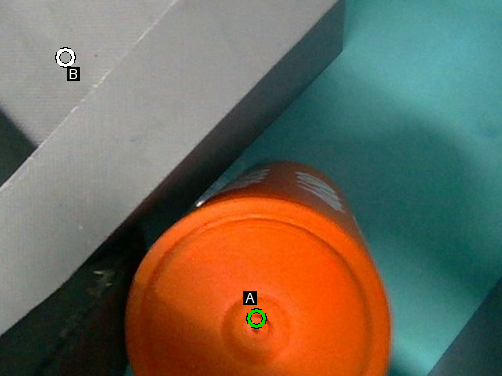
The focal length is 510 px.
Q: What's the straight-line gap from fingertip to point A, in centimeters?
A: 2.2 centimetres
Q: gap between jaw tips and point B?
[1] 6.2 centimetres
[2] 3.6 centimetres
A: [1] 6.2 centimetres
